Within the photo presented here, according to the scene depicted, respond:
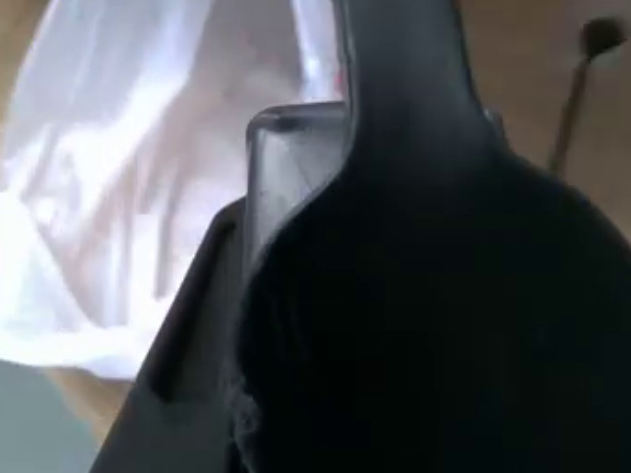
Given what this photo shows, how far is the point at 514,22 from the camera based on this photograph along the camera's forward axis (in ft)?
1.18

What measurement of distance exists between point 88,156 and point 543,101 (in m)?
0.30

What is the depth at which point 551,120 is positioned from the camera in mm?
327

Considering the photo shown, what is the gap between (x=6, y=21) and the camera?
0.64 m

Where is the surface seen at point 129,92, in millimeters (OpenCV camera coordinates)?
(-127, -98, 406)

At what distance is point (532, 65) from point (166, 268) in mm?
252

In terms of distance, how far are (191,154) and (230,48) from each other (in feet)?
0.26

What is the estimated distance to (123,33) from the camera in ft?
1.21

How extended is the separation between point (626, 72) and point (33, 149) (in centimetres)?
37.2

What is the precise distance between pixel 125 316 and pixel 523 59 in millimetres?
284

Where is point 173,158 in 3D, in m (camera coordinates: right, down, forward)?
(-0.100, -0.055, 0.420)

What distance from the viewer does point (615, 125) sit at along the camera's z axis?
1.025 ft

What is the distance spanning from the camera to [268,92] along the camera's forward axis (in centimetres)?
42.4

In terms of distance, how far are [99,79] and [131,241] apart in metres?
0.11

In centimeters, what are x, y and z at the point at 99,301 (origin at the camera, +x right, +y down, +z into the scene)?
(-14.0, 4.2, 38.3)

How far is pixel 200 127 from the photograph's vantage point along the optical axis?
426mm

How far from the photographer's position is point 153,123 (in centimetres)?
41.5

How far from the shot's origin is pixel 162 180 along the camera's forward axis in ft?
1.36
